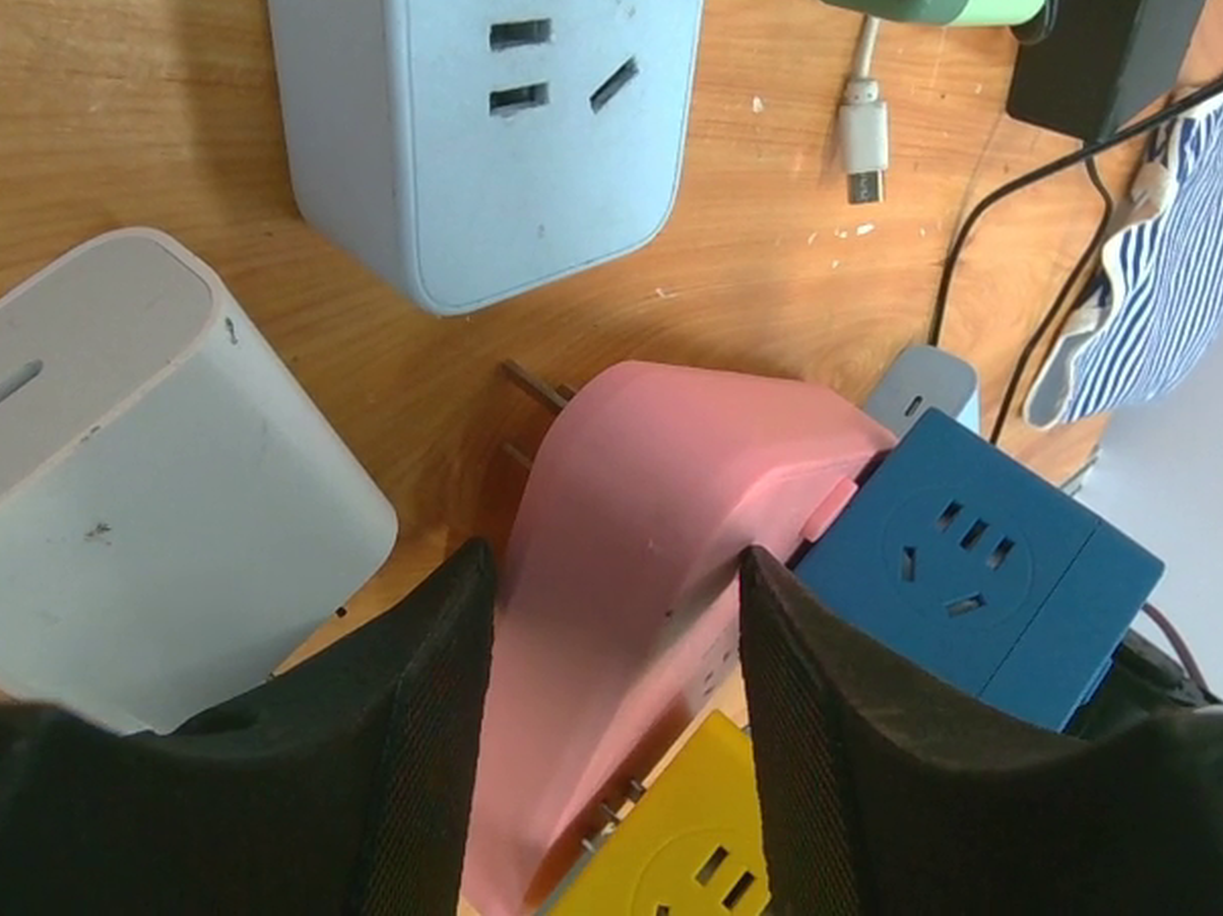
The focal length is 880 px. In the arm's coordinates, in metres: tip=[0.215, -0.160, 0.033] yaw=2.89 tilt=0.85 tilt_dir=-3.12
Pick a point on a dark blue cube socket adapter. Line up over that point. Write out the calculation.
Dark blue cube socket adapter: pixel (970, 565)
Where the gripper would land: (619, 546)
Gap right in the picture ≈ 0.073 m
Gap up in the picture ≈ -0.034 m
Picture right, in the arm's axes = (cos(yaw), sin(yaw)) = (cos(2.89), sin(2.89)) = (-0.969, 0.249)
Picture up, in the arm's axes = (-sin(yaw), cos(yaw)) = (-0.249, -0.969)
Move = gap right × picture right + gap up × picture up = 0.073 × (-0.969, 0.249) + (-0.034) × (-0.249, -0.969) = (-0.062, 0.051) m
Target = tip + move = (0.215, -0.160) + (-0.062, 0.051) = (0.153, -0.109) m
Length of the move = √((-0.062)² + 0.051²) = 0.080 m
Lined up to begin with (within 0.02 m)? 0.080 ≥ 0.02, so no
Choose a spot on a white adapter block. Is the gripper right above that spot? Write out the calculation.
White adapter block: pixel (84, 510)
Where the gripper would land: (619, 546)
Gap right in the picture ≈ -0.069 m
Gap up in the picture ≈ 0.054 m
Picture right, in the arm's axes = (cos(yaw), sin(yaw)) = (cos(2.89), sin(2.89)) = (-0.969, 0.249)
Picture up, in the arm's axes = (-sin(yaw), cos(yaw)) = (-0.249, -0.969)
Move = gap right × picture right + gap up × picture up = -0.069 × (-0.969, 0.249) + 0.054 × (-0.249, -0.969) = (0.053, -0.070) m
Target = tip + move = (0.215, -0.160) + (0.053, -0.070) = (0.268, -0.230) m
Length of the move = √(0.053² + (-0.070)²) = 0.088 m
Lined up (within 0.02 m)? 0.088 ≥ 0.02, so no
